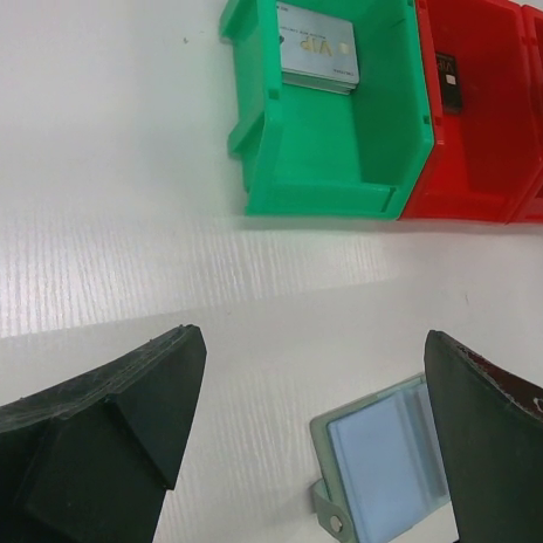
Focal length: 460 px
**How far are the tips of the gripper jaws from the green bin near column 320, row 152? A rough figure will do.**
0.24m

